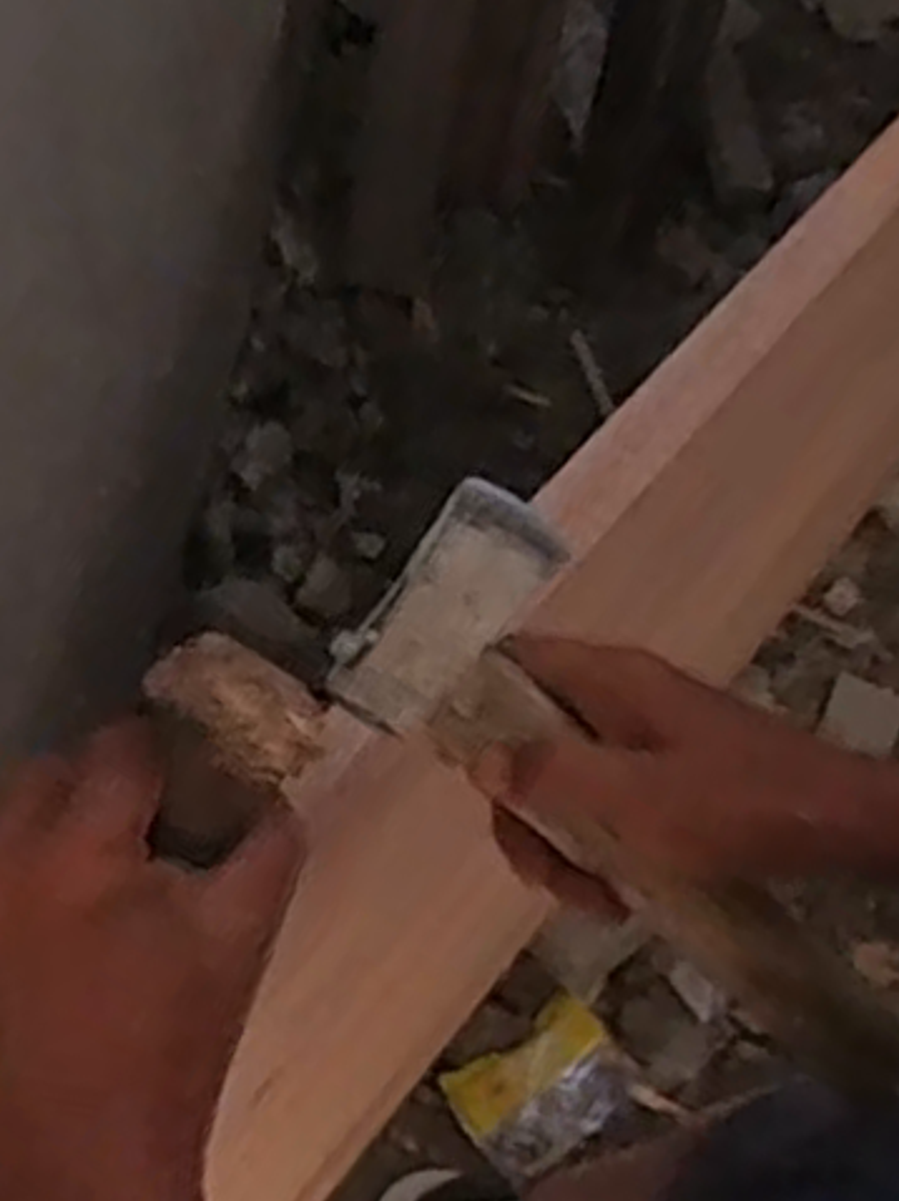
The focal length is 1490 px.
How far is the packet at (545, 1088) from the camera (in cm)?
150.9
